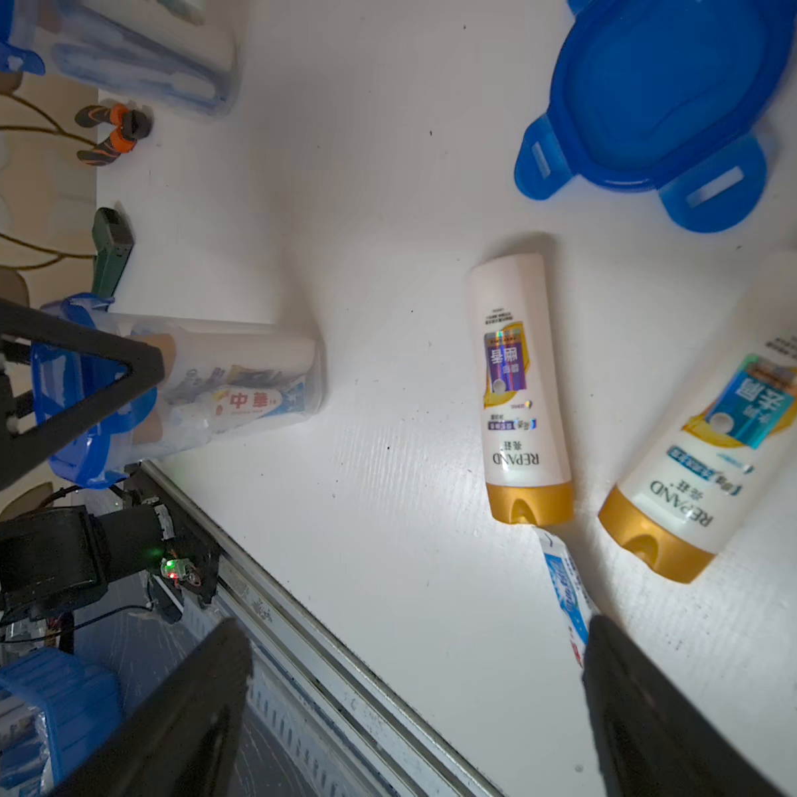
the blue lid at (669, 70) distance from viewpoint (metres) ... 0.17
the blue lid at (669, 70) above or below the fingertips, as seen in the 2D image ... above
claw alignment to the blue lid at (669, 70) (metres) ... right by 0.10, up by 0.11
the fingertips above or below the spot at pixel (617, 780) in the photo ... above
